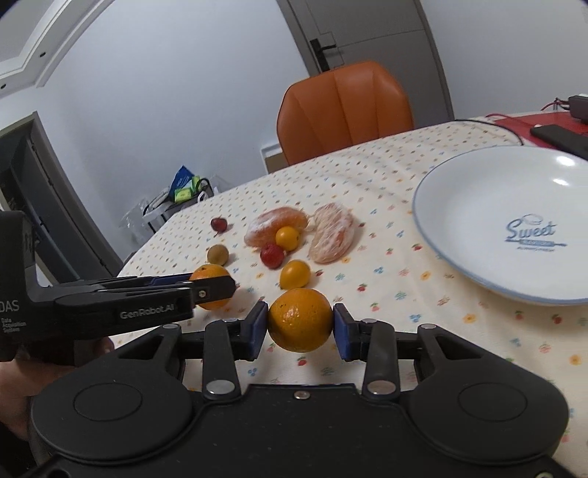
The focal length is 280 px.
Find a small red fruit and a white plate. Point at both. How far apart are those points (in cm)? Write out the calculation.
Small red fruit: pixel (272, 254), depth: about 26.7 cm
White plate: pixel (503, 213), depth: about 19.4 cm
Offset in the image plane: about 21.0 cm
Depth offset = 26.7 - 19.4 = 7.3 cm
Distance = sqrt(offset in the image plane^2 + depth offset^2) = sqrt(21.0^2 + 7.3^2) = 22.2 cm
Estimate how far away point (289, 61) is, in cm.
151.9
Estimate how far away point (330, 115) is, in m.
0.918
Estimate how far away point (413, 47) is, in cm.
134.9
